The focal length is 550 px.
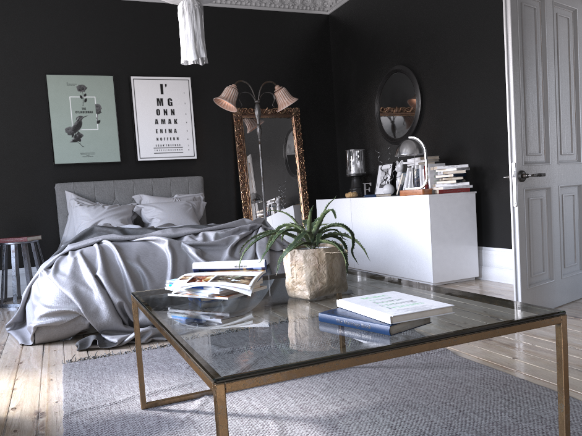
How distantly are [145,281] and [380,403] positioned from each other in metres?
2.38

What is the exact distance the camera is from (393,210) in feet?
18.8

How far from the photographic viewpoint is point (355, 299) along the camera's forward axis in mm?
1762

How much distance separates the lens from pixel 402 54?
21.2ft

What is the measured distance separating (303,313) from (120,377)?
5.53 ft

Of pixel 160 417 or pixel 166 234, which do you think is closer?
pixel 160 417

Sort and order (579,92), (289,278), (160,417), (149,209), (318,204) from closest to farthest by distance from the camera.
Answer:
(289,278) < (160,417) < (579,92) < (149,209) < (318,204)

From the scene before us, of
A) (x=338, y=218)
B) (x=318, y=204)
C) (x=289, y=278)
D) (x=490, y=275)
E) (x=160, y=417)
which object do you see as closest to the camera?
(x=289, y=278)

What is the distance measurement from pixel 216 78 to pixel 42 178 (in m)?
2.54

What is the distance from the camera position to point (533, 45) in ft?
12.8

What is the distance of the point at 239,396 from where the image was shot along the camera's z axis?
8.65 ft

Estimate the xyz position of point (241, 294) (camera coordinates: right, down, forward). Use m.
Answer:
(-0.19, 0.30, 2.11)

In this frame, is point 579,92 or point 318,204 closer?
point 579,92

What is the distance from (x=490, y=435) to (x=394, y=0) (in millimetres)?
5635

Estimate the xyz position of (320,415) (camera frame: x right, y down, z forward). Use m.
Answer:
(0.13, 0.86, 2.35)

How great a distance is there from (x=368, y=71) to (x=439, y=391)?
5353mm

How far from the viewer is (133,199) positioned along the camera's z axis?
6767mm

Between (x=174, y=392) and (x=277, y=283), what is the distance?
0.82 m

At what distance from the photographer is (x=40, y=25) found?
6493 mm

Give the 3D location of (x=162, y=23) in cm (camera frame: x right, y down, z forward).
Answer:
(-164, -248, 706)

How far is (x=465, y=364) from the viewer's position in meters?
2.92

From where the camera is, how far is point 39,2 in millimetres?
6489

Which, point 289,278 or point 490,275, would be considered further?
point 490,275
